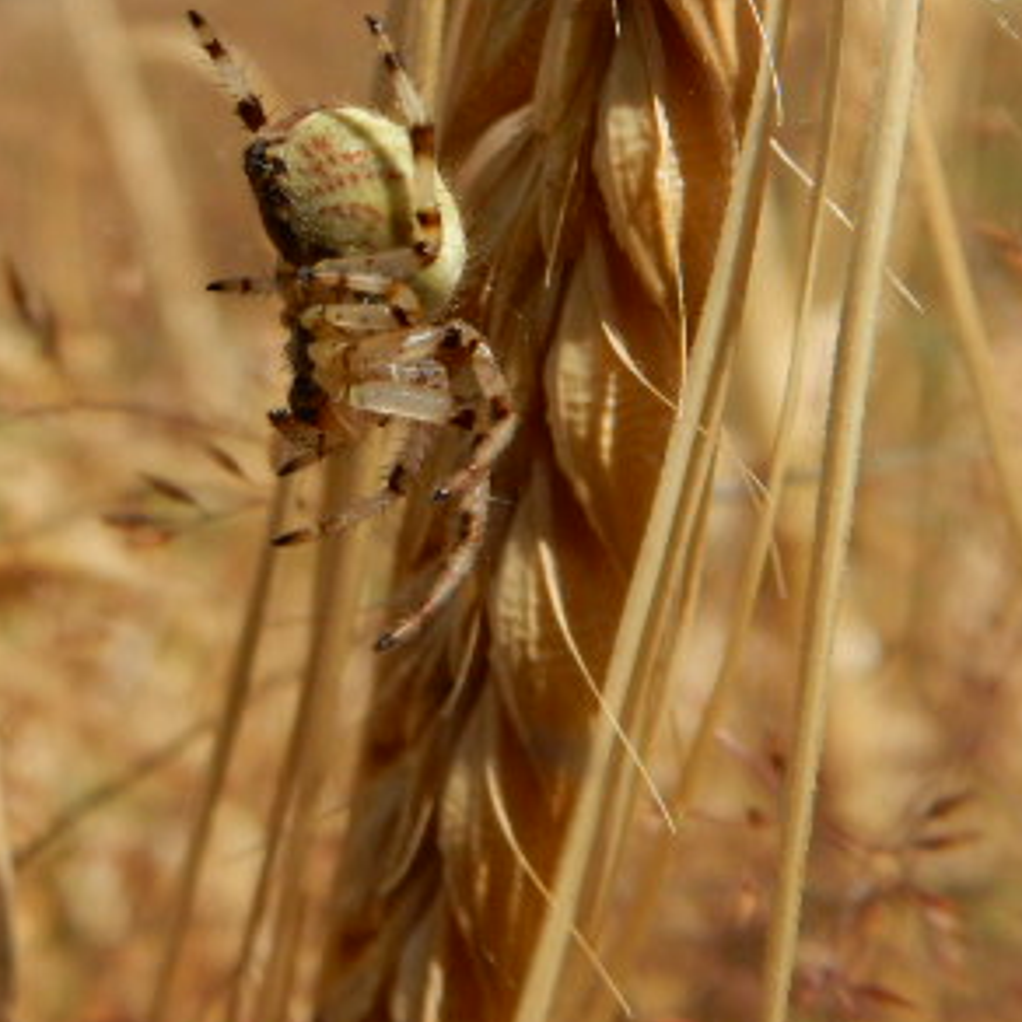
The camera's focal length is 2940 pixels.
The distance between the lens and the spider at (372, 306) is 9.4 cm.
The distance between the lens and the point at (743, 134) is 7.4 cm.
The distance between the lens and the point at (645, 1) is 7.4 cm.
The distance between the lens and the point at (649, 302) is 7.5 cm.
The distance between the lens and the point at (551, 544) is 7.6 cm.
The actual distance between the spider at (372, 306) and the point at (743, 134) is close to 2.2 cm.
